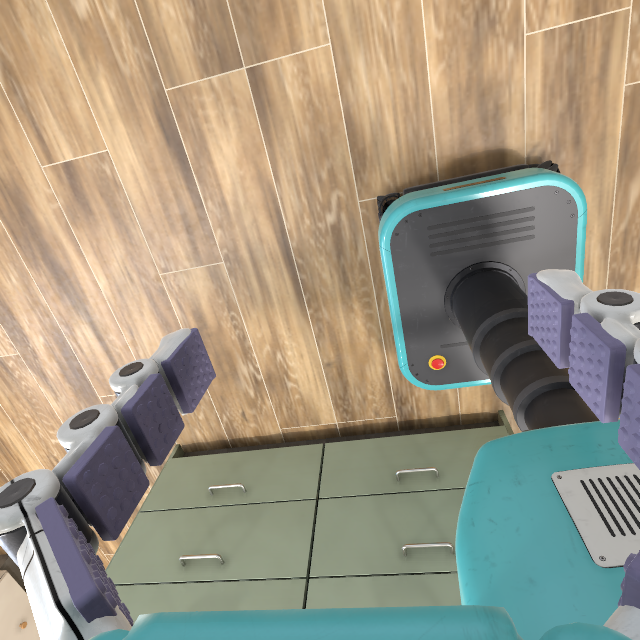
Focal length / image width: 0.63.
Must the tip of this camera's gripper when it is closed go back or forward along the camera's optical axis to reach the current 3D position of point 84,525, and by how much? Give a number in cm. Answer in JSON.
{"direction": "back", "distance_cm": 5.0}

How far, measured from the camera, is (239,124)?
113.4cm

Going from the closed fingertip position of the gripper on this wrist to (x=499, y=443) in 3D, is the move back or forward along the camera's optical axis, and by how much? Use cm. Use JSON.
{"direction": "forward", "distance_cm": 34.9}

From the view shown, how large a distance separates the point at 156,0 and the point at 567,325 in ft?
4.26

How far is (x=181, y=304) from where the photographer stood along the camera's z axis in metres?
1.41

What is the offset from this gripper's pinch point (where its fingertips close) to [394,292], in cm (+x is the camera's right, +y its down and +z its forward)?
(17.9, -7.4, 91.0)

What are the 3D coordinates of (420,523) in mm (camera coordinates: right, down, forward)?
(278, 563, 1136)

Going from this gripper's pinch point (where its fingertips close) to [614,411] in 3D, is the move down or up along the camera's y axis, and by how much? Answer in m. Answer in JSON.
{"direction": "down", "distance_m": 0.019}

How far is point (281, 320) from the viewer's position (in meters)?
1.40

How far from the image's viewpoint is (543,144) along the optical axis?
1084 mm

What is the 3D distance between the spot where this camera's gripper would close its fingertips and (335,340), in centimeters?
126.9

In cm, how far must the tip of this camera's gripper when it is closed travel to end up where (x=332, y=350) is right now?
129.1

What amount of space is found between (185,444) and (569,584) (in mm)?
1597

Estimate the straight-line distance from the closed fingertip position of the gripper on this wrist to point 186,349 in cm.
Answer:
6.0

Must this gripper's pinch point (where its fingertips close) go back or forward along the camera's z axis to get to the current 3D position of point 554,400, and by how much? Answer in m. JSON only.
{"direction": "forward", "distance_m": 0.458}

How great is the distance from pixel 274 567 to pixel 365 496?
32.6 cm

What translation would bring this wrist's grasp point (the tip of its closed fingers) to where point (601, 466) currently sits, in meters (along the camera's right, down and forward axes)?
(0.279, 0.148, 0.277)

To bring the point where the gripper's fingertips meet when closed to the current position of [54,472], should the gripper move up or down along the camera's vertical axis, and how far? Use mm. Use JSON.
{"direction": "down", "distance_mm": 33}

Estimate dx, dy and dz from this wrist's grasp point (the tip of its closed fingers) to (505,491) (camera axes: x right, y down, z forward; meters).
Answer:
(0.187, 0.181, 0.293)

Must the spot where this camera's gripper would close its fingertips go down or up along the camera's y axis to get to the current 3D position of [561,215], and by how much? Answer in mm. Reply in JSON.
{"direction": "up", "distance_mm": 241}
